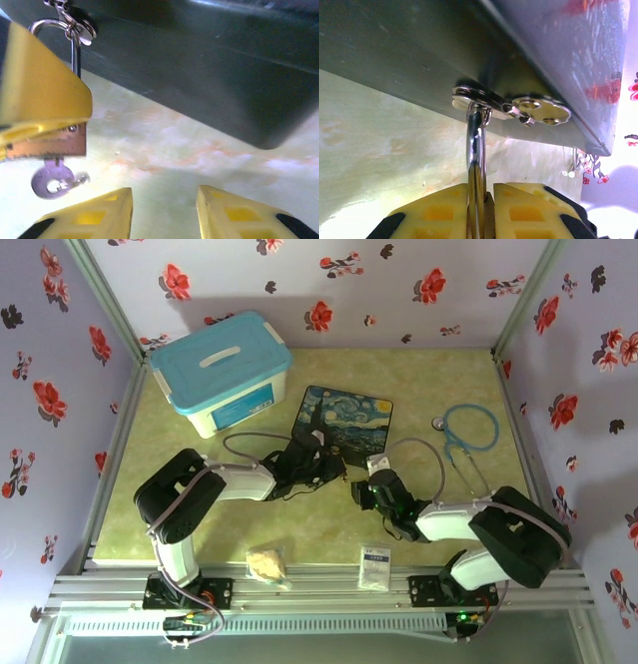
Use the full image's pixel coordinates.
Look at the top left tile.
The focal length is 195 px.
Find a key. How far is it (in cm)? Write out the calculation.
Location: (52, 180)
Edge pixels: (39, 169), (68, 189)
Size in pixels = √((68 − 39)² + (189 − 169)²) = 35 px
Physical size ≈ 1.5 cm
Distance from the camera = focal length × physical size ÷ size in pixels = 195 × 1.5 ÷ 35 = 8.4 cm
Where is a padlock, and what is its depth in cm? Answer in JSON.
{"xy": [47, 142], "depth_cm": 7.8}
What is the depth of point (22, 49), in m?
0.062
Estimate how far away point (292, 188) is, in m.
0.103
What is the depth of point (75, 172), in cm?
13.2
